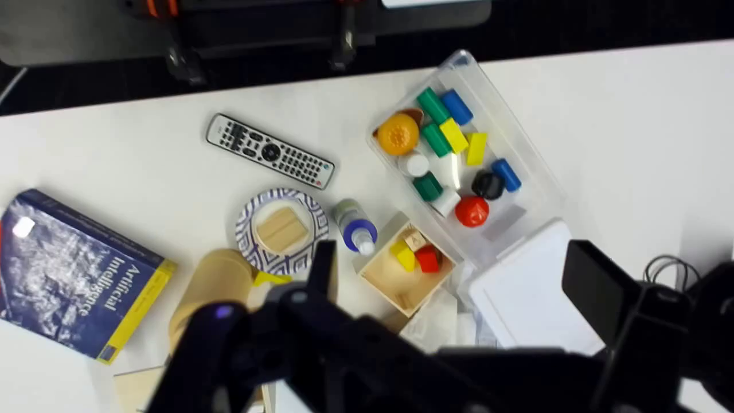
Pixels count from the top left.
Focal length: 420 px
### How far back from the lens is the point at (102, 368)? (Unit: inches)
Approximately 27.6 inches.

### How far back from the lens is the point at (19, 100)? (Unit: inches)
Approximately 45.8 inches.

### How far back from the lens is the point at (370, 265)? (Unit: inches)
Approximately 28.0 inches.

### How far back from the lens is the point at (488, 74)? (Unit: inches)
Approximately 27.1 inches.

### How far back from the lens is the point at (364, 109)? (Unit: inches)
Approximately 26.2 inches.

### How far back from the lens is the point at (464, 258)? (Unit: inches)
Approximately 29.4 inches.

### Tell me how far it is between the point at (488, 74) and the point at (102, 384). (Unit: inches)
Approximately 32.4 inches.

